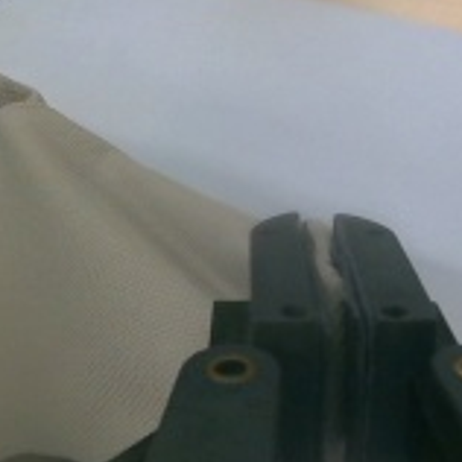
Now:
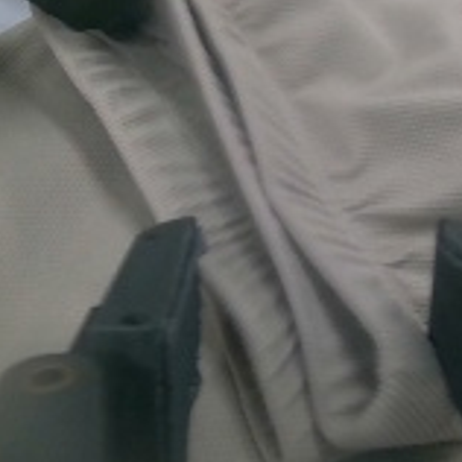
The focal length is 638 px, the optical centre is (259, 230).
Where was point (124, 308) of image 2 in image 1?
on the gripper
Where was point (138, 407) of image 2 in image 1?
on the gripper
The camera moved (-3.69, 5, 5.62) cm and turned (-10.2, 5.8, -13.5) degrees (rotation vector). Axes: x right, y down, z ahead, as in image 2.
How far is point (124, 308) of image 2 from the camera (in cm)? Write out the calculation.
In image 1: it moves with the camera, so can't triangulate
Estimated depth ≈ 7.3 cm
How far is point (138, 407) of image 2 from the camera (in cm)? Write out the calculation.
In image 1: it moves with the camera, so can't triangulate
Estimated depth ≈ 6.9 cm
